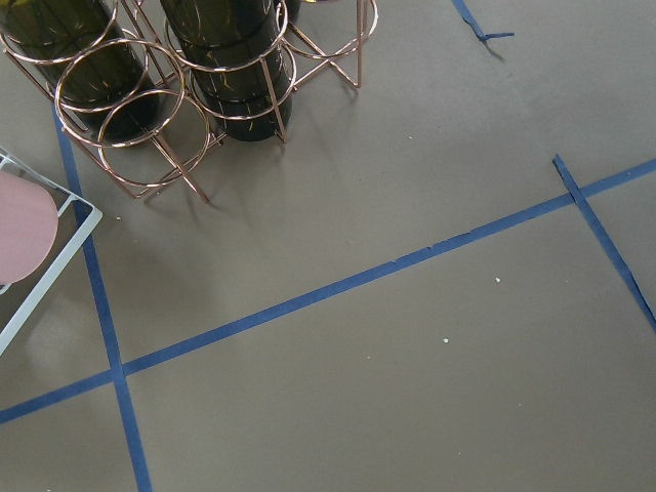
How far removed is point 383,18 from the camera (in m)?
0.47

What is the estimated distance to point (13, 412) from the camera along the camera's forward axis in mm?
361

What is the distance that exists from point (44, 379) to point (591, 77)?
0.53 meters

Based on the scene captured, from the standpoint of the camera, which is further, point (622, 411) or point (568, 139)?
point (568, 139)

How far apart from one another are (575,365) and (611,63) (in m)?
0.28

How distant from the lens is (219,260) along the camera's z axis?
0.39 m

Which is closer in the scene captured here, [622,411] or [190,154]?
[622,411]

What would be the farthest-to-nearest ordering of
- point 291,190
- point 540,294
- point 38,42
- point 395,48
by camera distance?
point 395,48 > point 291,190 > point 540,294 > point 38,42

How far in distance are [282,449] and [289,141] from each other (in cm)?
25.4

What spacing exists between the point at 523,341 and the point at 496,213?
0.348ft

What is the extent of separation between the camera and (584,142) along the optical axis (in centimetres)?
41.5

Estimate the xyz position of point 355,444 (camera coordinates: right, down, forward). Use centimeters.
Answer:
(1.9, 14.2, 34.5)

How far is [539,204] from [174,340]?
0.32m

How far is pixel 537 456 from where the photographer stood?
338 millimetres

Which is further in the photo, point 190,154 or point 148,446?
point 190,154

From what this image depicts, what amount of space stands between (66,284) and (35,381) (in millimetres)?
78

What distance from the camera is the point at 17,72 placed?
1.511 feet

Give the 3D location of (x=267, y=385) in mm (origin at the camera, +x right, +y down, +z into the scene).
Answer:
(-46, 104, 361)

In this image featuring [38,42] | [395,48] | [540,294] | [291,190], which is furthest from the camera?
[395,48]

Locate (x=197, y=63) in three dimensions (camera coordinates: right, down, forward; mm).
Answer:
(-92, -130, 333)

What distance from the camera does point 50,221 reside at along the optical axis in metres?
0.33

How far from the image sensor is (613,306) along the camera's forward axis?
369mm

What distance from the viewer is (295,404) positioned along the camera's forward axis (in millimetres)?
356
